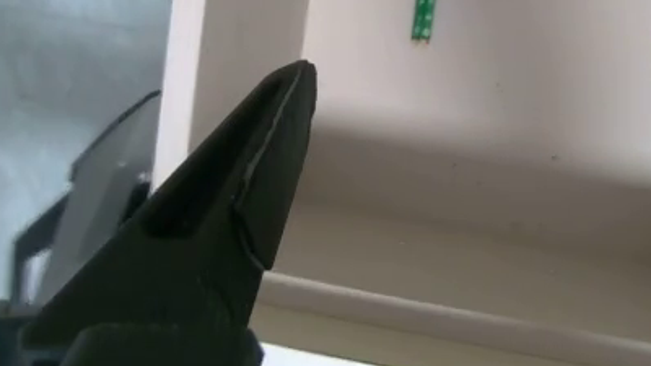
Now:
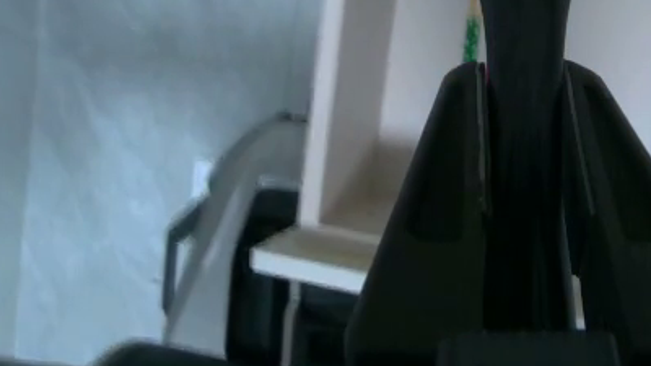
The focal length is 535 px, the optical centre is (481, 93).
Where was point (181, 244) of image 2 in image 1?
[35, 257]
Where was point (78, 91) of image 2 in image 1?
out of view
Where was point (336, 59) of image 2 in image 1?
out of view
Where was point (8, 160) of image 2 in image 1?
out of view
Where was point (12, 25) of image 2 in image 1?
out of view
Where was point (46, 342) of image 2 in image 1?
out of view
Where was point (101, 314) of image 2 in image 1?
out of view
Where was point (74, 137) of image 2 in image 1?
out of view
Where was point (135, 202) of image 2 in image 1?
out of view
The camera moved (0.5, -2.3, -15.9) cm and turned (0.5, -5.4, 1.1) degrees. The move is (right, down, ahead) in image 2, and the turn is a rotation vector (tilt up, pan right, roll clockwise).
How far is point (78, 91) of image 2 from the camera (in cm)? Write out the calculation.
Match in image 1: out of view, so can't triangulate
Estimated depth ≈ 104.8 cm
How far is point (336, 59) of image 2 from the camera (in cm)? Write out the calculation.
Match in image 1: out of view, so can't triangulate
Estimated depth ≈ 44.1 cm
